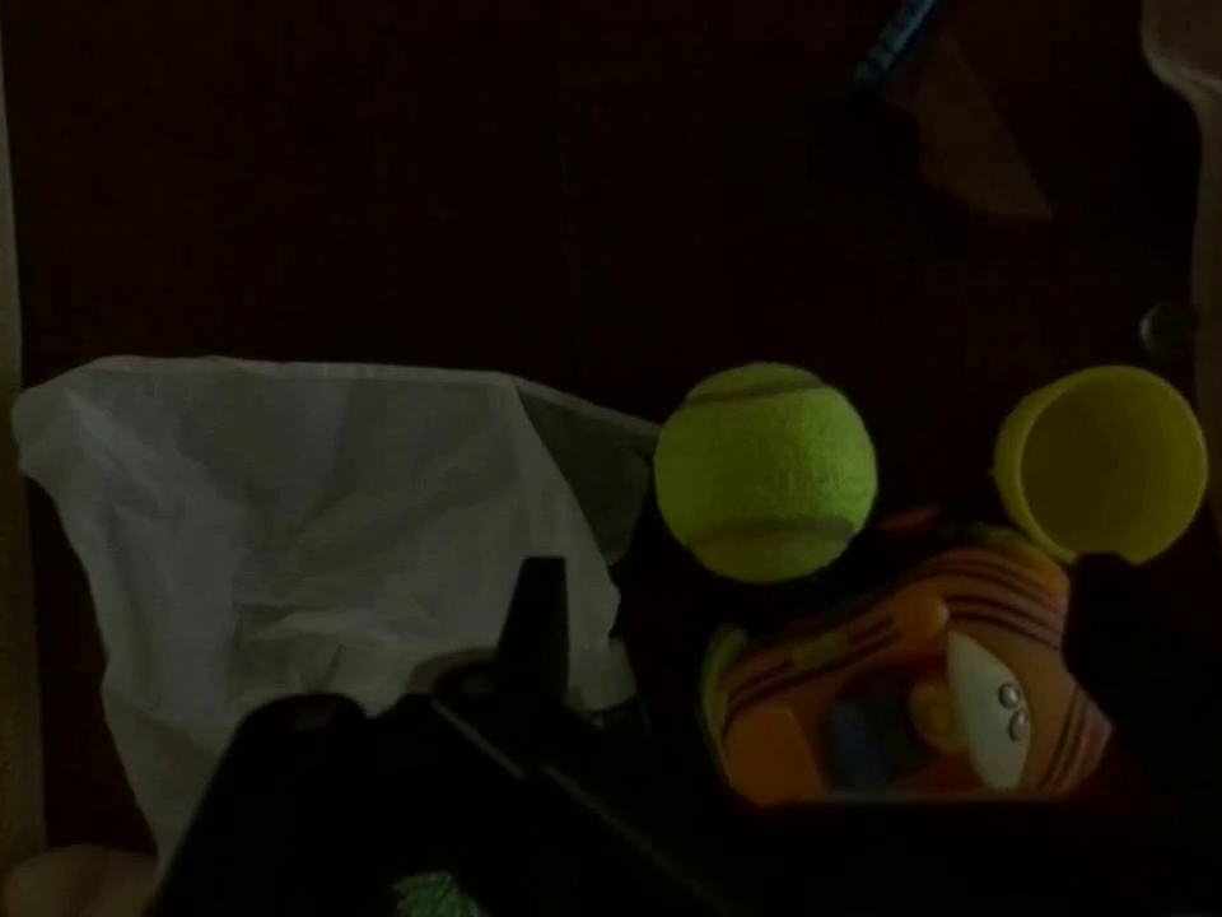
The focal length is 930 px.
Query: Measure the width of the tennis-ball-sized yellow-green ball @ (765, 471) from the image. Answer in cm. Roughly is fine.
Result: 6 centimeters wide.
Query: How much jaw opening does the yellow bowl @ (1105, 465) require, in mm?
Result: 59 millimeters wide.
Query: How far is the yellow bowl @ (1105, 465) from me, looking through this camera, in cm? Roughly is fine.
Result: Looks like 29 centimeters.
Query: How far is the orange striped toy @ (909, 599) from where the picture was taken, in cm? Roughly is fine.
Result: Roughly 27 centimeters from the viewpoint.
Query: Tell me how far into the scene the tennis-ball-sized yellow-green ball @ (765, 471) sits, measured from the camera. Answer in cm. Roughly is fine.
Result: Roughly 25 centimeters.
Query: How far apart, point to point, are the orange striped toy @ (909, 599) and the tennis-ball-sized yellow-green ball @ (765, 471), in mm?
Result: It comes to 58 millimeters.
